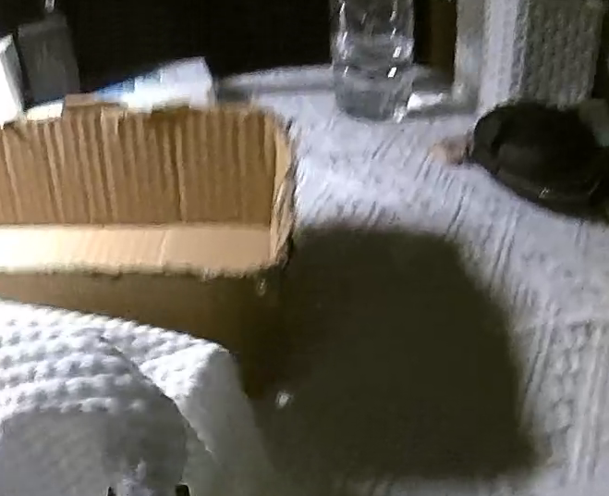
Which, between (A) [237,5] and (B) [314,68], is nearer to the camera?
(B) [314,68]

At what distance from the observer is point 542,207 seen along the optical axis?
0.342 m

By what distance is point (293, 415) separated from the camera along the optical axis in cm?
21.2

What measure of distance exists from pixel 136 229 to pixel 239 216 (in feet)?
0.187

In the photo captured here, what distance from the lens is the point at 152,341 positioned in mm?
135

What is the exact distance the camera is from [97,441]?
0.330ft

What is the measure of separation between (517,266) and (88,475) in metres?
0.253

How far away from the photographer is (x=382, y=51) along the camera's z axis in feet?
1.317

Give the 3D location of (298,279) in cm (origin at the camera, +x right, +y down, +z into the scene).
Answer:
(-0.3, 1.5, 27.5)

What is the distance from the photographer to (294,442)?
0.202m

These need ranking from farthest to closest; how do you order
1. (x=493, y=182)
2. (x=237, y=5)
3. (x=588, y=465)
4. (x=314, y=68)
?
(x=237, y=5), (x=314, y=68), (x=493, y=182), (x=588, y=465)

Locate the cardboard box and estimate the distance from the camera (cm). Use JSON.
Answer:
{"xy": [60, 238], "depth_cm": 29.1}

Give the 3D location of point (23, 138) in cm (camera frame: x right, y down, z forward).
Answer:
(-14.5, -6.4, 27.4)

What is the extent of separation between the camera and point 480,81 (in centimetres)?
44.5

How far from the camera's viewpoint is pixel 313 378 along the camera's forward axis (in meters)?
0.227

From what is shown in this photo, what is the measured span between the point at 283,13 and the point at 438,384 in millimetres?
515

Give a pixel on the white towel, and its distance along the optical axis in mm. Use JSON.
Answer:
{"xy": [52, 412], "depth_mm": 100}

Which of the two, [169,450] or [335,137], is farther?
[335,137]

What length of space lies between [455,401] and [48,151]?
0.770 feet
